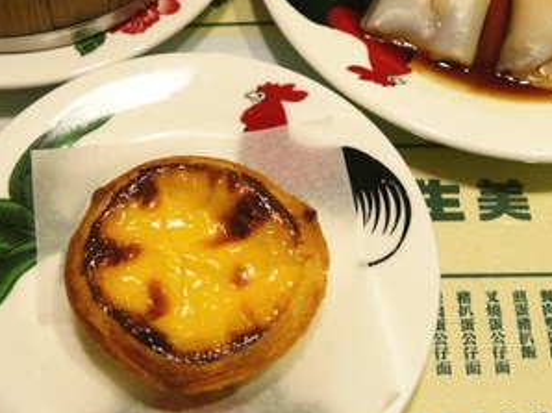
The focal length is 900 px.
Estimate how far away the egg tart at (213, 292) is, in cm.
29.1
